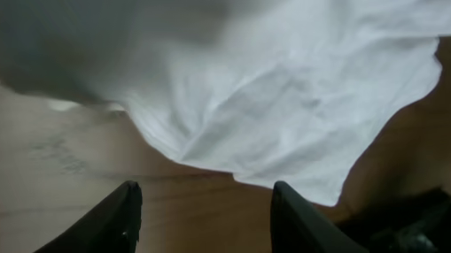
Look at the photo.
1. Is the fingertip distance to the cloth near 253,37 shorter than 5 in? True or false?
True.
